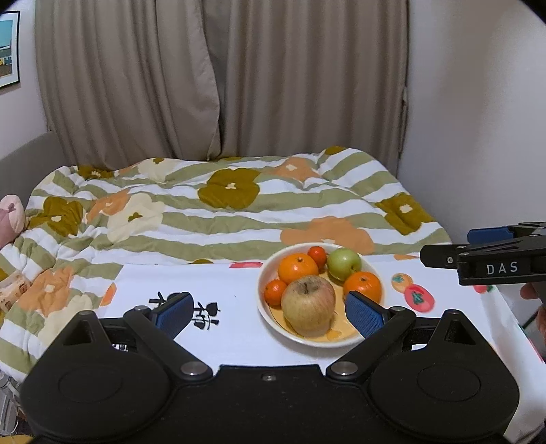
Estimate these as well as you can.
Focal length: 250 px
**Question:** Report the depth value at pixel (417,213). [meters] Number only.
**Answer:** 0.817

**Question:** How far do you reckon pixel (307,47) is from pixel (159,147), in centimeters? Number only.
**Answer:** 94.5

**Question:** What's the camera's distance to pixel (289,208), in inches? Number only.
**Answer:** 34.7

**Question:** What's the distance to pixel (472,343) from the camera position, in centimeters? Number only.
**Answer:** 6.3

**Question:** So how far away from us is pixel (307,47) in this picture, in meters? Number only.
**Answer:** 1.000

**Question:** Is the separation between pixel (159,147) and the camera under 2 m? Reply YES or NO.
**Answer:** YES.

